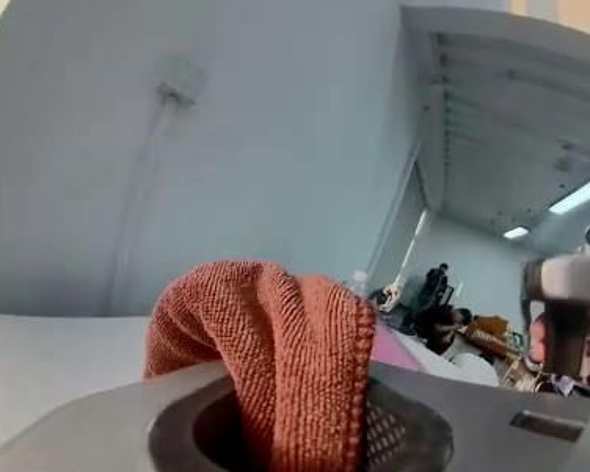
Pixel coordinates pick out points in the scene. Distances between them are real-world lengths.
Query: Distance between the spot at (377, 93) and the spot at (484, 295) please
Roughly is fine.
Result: Around 487 centimetres.
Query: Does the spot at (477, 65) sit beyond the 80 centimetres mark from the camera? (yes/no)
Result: Yes
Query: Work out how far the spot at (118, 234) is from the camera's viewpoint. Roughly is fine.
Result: Depth: 44 centimetres.
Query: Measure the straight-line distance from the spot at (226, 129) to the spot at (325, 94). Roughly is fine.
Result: Somewhere around 46 centimetres.
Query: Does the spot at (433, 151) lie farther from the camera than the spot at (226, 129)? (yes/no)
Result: Yes
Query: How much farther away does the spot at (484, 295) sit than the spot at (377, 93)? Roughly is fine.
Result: 289 centimetres more distance.
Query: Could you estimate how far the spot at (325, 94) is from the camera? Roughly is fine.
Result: Around 81 centimetres.
